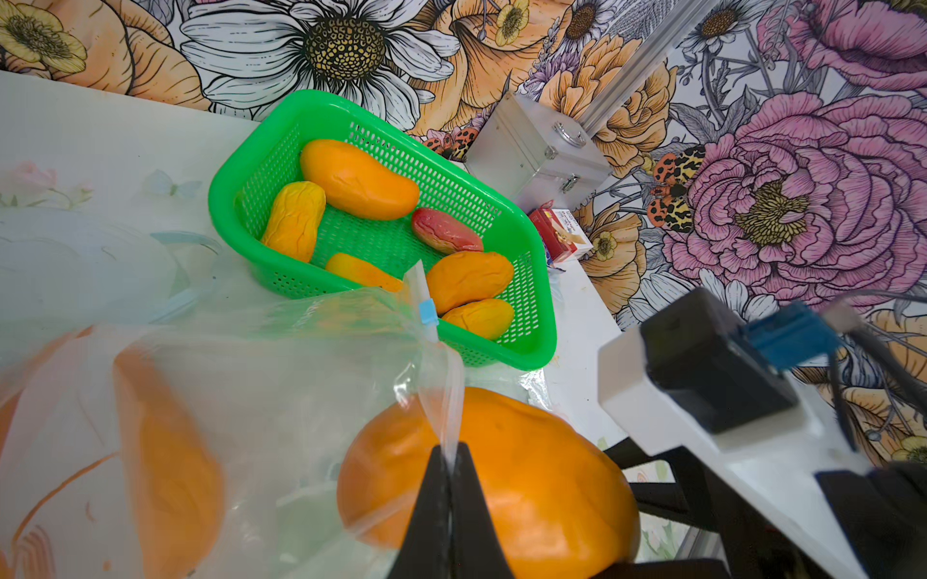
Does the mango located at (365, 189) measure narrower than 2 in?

No.

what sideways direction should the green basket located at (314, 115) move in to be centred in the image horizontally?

Right.

